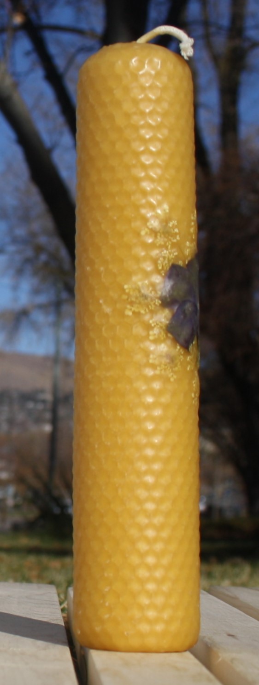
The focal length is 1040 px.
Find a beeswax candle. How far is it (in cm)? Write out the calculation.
Pixel: (135, 355)
Opposite edges: (135, 43), (139, 651)
Apparent size = √((139 - 135)² + (651 - 43)²) = 608 px
Physical size ≈ 19.6 cm
Distance from the camera = focal length · physical size / apparent size = 1040 · 19.6 / 608 = 33.5 cm
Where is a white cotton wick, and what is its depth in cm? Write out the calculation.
Pixel: (175, 34)
Opposite edges: (148, 31), (192, 45)
Apparent size = √((192 - 148)² + (45 - 31)²) = 46 px
Physical size ≈ 1.6 cm
Distance from the camera = focal length · physical size / apparent size = 1040 · 1.6 / 46 = 36.2 cm
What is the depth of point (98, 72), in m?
0.35
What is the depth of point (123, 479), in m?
0.32
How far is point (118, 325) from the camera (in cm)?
33.2
